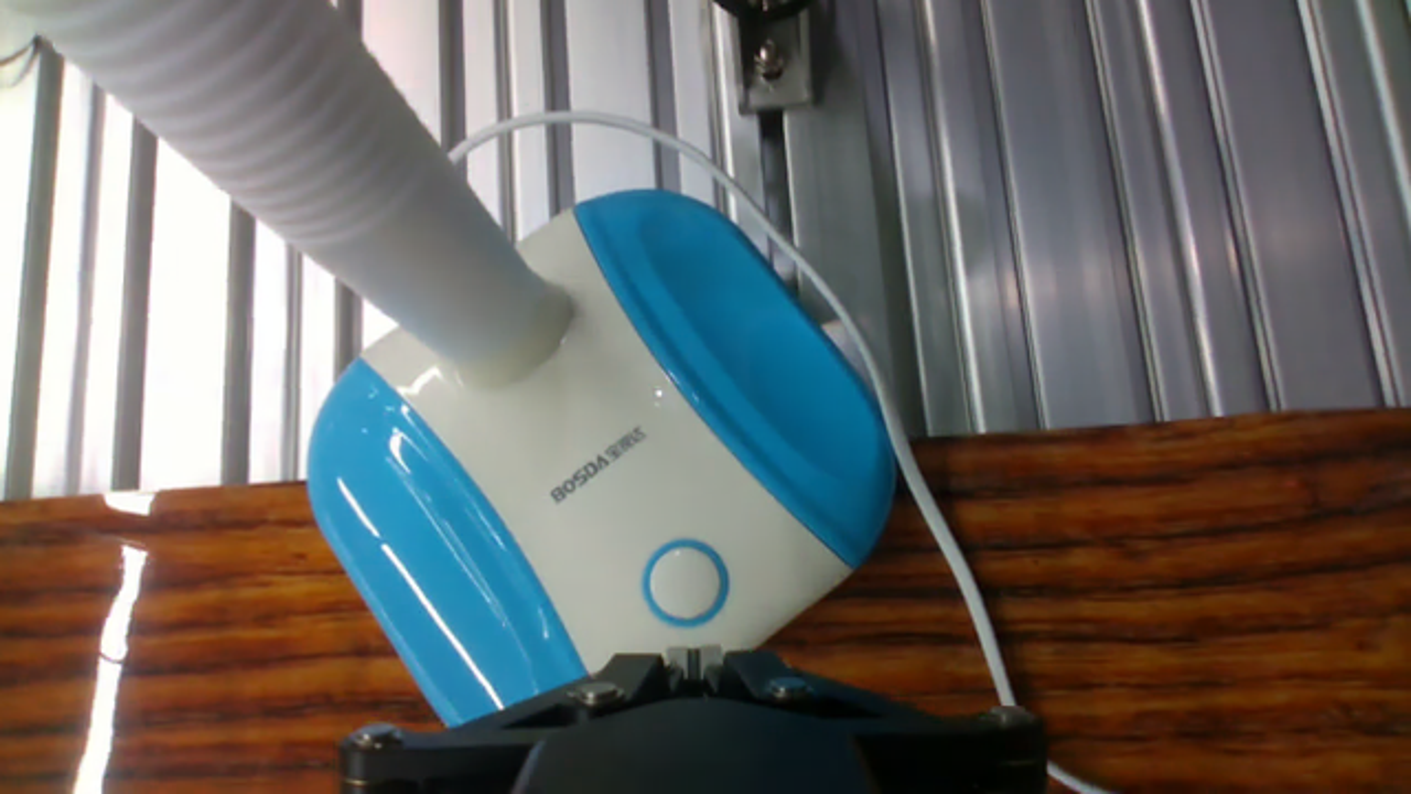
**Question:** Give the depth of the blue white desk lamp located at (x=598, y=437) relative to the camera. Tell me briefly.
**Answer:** Around 30.5 centimeters.

